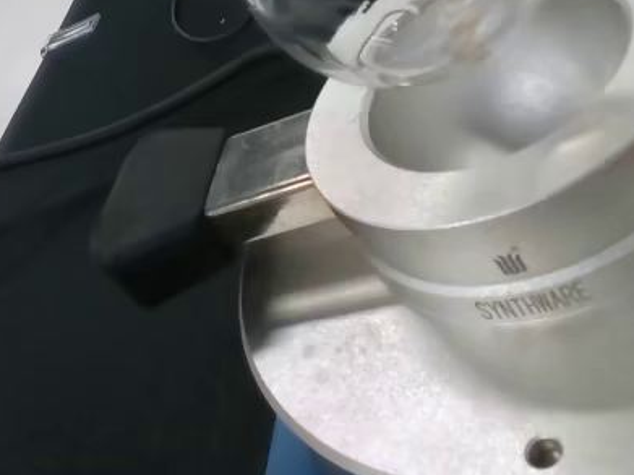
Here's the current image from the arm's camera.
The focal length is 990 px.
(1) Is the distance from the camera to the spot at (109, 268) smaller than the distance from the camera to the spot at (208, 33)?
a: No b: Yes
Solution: b
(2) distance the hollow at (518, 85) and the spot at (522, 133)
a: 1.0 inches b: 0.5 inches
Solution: b
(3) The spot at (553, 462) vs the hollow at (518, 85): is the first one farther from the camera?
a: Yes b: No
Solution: b
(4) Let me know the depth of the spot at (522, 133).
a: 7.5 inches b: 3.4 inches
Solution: a
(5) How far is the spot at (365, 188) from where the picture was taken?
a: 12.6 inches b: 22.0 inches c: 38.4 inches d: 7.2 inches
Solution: d
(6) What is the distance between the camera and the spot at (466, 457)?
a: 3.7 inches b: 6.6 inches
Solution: b
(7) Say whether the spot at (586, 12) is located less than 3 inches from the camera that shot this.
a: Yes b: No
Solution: b
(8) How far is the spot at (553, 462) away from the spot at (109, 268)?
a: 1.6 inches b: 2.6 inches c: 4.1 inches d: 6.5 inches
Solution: c
